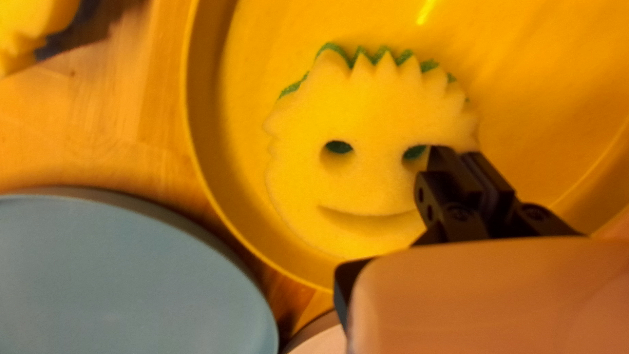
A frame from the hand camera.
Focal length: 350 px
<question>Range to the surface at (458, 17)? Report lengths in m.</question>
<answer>Estimated at 0.16 m.</answer>
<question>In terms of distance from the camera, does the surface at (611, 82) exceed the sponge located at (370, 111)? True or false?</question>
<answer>True</answer>
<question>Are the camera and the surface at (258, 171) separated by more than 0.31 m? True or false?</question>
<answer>False</answer>
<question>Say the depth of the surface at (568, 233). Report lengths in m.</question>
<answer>0.10 m, roughly.</answer>
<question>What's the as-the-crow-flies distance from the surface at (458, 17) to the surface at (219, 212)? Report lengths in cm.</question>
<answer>Around 15 cm.</answer>
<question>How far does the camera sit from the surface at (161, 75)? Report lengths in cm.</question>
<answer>17 cm or so.</answer>
